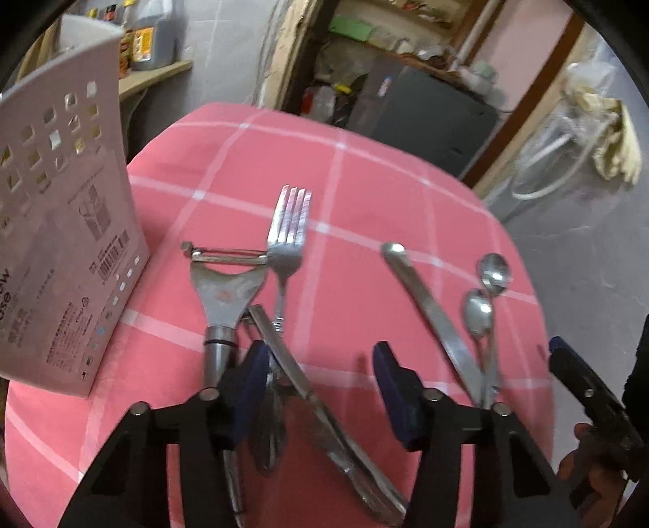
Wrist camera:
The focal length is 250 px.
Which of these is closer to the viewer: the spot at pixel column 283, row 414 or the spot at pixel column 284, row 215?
the spot at pixel column 283, row 414

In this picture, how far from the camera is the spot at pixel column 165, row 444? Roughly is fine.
around 6 centimetres

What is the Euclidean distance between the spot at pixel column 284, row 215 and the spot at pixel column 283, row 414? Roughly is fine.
around 13 centimetres

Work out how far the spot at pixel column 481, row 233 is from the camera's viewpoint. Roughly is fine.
around 23 centimetres

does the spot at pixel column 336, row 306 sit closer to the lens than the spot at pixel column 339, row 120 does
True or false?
true

